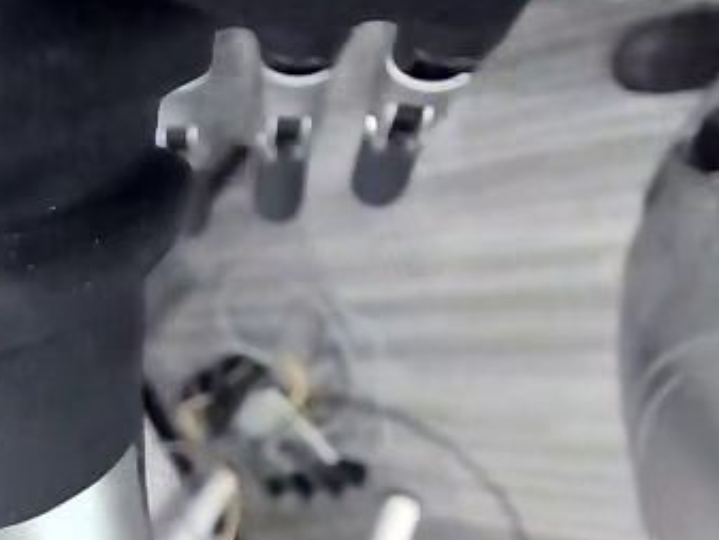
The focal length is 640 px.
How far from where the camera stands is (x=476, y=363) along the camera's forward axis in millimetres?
896

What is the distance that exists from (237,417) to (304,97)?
2.974 feet

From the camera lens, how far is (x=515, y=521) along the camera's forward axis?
1064 millimetres

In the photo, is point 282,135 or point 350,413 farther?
point 350,413

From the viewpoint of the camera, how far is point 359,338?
3.035 ft

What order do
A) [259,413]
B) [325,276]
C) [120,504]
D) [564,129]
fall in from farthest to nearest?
[259,413]
[325,276]
[564,129]
[120,504]

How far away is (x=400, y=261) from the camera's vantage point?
830 millimetres

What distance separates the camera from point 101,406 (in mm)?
61

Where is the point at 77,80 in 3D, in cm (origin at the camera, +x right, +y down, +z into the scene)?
(-2.0, -1.4, 4.3)

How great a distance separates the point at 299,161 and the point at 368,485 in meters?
1.03

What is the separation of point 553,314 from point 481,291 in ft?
0.28

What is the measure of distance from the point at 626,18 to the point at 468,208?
0.24 meters

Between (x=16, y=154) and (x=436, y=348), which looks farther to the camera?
(x=436, y=348)

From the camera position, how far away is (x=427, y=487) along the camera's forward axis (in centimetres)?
107.7

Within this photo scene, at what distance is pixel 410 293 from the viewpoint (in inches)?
33.74

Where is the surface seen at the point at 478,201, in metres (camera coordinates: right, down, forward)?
(0.126, -0.075, 0.747)

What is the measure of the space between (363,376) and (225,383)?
0.21 meters

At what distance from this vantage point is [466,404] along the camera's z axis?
94.4cm

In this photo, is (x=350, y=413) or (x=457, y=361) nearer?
(x=457, y=361)

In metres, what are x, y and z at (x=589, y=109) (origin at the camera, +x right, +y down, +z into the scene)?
(0.207, -0.148, 0.651)

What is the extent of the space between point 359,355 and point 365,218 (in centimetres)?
23.4

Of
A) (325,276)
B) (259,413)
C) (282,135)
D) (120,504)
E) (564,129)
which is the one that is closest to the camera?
(120,504)

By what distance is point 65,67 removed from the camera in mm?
41
